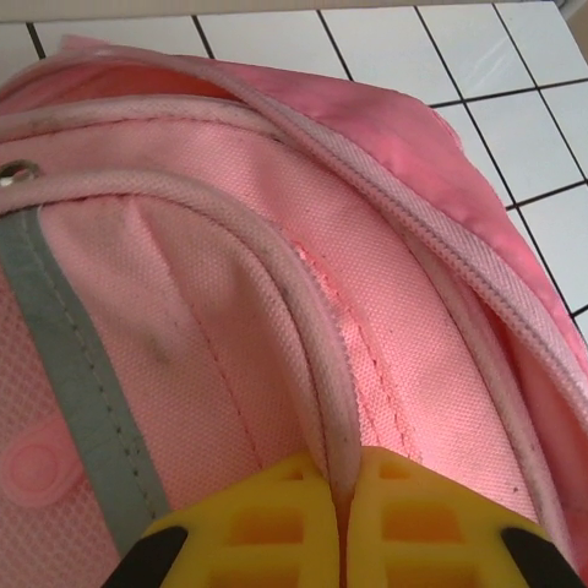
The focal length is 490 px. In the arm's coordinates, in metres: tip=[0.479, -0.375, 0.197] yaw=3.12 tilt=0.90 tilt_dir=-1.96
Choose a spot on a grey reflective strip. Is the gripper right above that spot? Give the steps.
Grey reflective strip: at (90, 397)
Where the gripper would land: (196, 474)
Gap right in the picture ≈ -0.047 m
Gap up in the picture ≈ 0.012 m
Picture right, in the arm's axes = (cos(yaw), sin(yaw)) = (cos(3.12), sin(3.12)) = (-1.000, 0.022)
Picture up, in the arm's axes = (-sin(yaw), cos(yaw)) = (-0.022, -1.000)
Move = gap right · picture right + gap up · picture up = -0.047 · (-1.000, 0.022) + 0.012 · (-0.022, -1.000) = (0.047, -0.013) m
Target = tip + move = (0.479, -0.375) + (0.047, -0.013) = (0.526, -0.388) m
Distance to move = √(0.047² + (-0.013)²) = 0.049 m
Lined up (within 0.02 m)? 0.049 ≥ 0.02, so no
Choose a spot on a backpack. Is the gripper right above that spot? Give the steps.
Backpack: at (223, 270)
Where the gripper would land: (196, 474)
Gap right in the picture ≈ -0.029 m, after correcting for the viewing angle (in raw pixels, the point is right of the landing spot)
Gap up in the picture ≈ 0.033 m
Picture right, in the arm's axes = (cos(yaw), sin(yaw)) = (cos(3.12), sin(3.12)) = (-1.000, 0.022)
Picture up, in the arm's axes = (-sin(yaw), cos(yaw)) = (-0.022, -1.000)
Move = gap right · picture right + gap up · picture up = -0.029 · (-1.000, 0.022) + 0.033 · (-0.022, -1.000) = (0.028, -0.034) m
Target = tip + move = (0.479, -0.375) + (0.028, -0.034) = (0.507, -0.409) m
Distance to move = √(0.028² + (-0.034)²) = 0.044 m
Lined up (within 0.02 m)? 0.044 ≥ 0.02, so no
